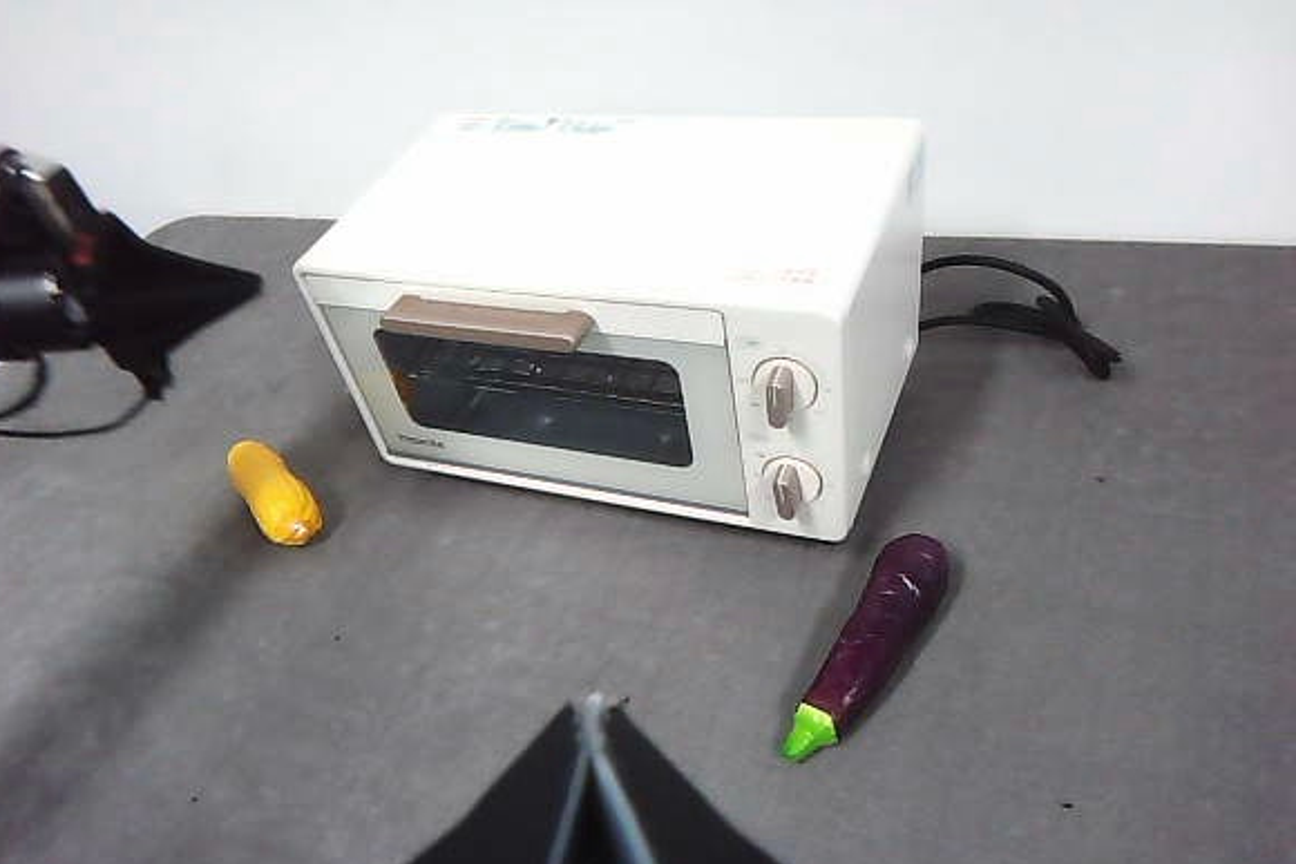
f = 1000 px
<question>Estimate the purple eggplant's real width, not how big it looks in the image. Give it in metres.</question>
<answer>0.037</answer>
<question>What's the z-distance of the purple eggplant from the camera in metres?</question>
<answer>0.591</answer>
